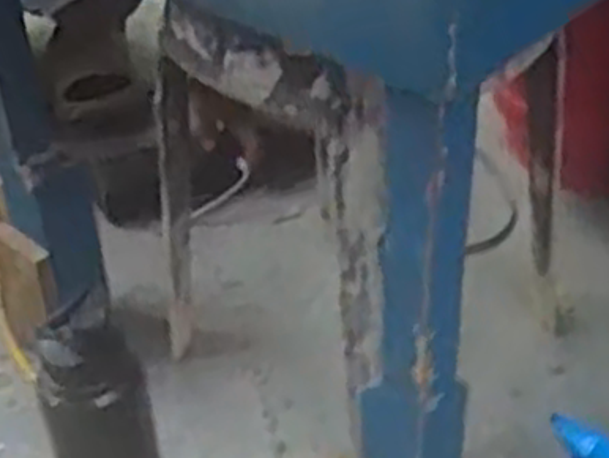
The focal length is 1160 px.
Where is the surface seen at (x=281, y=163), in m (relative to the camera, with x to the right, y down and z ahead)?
(-0.028, -0.080, 1.435)

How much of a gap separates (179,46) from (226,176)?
427 mm

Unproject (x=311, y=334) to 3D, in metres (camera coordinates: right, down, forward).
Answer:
(0.008, 0.111, 1.220)

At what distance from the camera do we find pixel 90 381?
902 mm

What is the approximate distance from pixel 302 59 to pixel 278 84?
1.86 inches

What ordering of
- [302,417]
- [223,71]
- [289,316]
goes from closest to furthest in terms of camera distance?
[223,71] → [302,417] → [289,316]

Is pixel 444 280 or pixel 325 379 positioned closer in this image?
pixel 444 280

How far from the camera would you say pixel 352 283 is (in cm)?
98.7

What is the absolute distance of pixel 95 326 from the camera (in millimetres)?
913

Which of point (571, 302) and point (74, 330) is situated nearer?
point (74, 330)

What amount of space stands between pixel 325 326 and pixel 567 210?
11.29 inches

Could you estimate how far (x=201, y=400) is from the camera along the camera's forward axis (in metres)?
1.173

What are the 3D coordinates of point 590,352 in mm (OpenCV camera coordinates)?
(294, 127, 1178)

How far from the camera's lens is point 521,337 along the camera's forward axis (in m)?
1.205

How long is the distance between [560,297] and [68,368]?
0.549 m

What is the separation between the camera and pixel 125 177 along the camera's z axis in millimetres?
1335

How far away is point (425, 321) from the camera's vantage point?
0.779 meters

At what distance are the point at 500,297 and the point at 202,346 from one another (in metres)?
0.323

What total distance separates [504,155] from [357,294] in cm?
53.1

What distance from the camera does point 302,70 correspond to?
856 mm

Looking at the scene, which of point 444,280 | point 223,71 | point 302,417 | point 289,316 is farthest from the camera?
point 289,316

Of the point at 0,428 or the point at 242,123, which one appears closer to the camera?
the point at 0,428

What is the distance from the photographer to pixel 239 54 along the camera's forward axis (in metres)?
0.875
